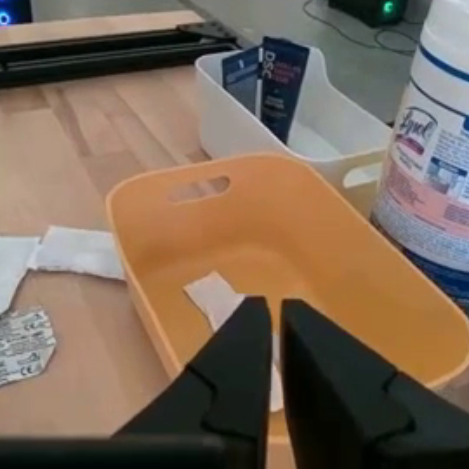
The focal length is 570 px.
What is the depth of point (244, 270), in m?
0.411
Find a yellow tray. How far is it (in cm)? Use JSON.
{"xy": [273, 231], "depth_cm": 41.8}
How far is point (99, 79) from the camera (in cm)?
65.2
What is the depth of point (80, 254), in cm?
41.4
